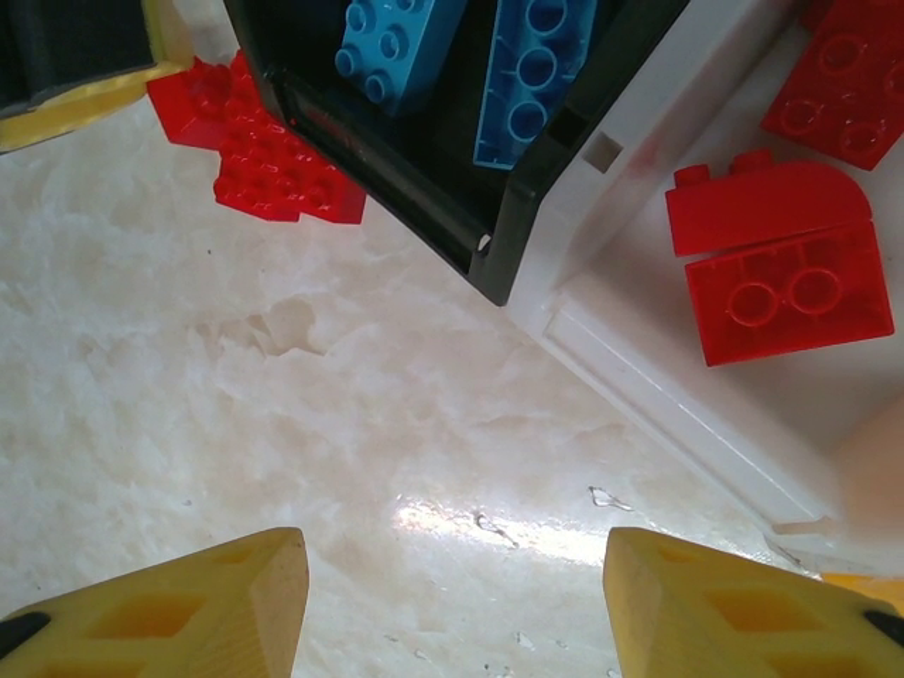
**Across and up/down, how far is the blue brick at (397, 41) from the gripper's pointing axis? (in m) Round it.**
You'd move 0.02 m left and 0.08 m up.

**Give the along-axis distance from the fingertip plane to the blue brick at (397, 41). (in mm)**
139 mm more.

